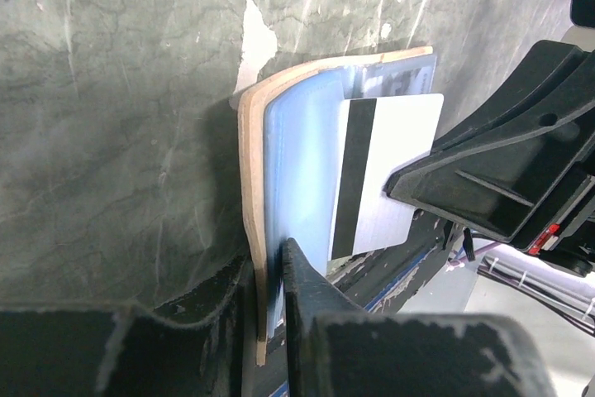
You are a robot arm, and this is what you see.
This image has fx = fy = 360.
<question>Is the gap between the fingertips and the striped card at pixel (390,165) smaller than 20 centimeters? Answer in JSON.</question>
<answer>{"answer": true}</answer>
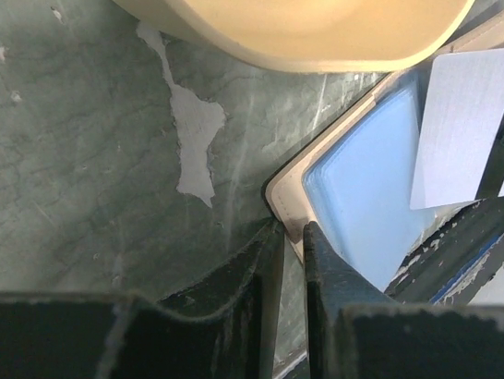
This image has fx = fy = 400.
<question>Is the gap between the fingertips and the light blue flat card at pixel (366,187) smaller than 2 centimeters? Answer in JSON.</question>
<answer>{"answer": false}</answer>
